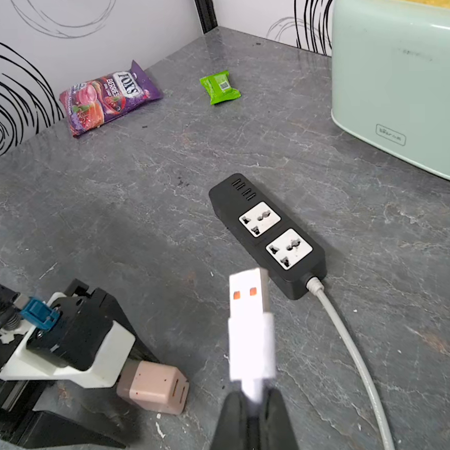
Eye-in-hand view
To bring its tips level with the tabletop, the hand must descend 20.0 cm.
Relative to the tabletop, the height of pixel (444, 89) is 11.0 cm.
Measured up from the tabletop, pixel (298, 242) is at 2.8 cm.
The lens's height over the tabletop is 30.3 cm.
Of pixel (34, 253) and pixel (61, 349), pixel (34, 253) is lower.
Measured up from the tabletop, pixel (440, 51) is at 14.1 cm.
